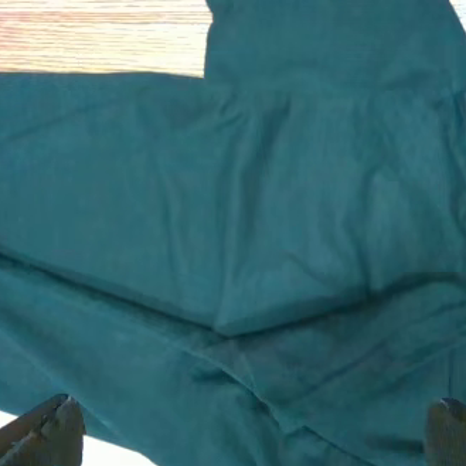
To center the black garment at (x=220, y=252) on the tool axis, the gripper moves 26 mm left and 76 mm down.
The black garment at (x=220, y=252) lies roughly 263 mm from the fingertips.
